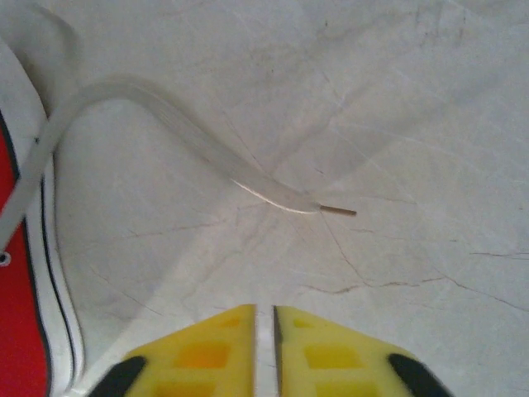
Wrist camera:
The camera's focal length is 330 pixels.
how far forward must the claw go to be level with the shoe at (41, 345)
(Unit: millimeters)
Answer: The shoe at (41, 345) is 66 millimeters ahead.
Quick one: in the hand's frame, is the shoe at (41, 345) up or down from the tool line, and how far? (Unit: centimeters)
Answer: Move 9.1 centimeters down.
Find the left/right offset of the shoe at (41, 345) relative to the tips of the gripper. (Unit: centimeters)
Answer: 13.3 centimeters left.
